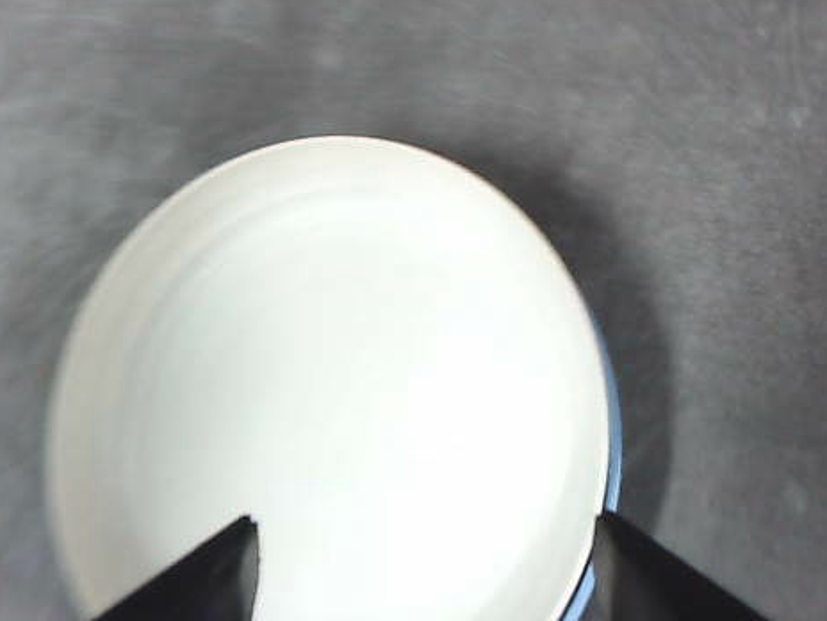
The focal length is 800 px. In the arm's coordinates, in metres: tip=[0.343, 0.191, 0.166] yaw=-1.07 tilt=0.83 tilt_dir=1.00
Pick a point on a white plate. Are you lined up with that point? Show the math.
White plate: pixel (339, 348)
Spot straight below the gripper: (638, 586)
Offset right in the image ≈ -0.097 m
Offset up in the image ≈ 0.084 m
Image right, in the arm's axes = (cos(yaw), sin(yaw)) = (cos(-1.07), sin(-1.07)) = (0.480, -0.877)
Image up, in the arm's axes = (-sin(yaw), cos(yaw)) = (0.877, 0.480)
Move = offset right × image right + offset up × image up = -0.097 × (0.480, -0.877) + 0.084 × (0.877, 0.480) = (0.027, 0.125) m
Goal = tip + move = (0.343, 0.191) + (0.027, 0.125) = (0.370, 0.316) m
Distance to move = √(0.027² + 0.125²) = 0.128 m
Lined up (within 0.02 m)? 0.128 ≥ 0.02, so no
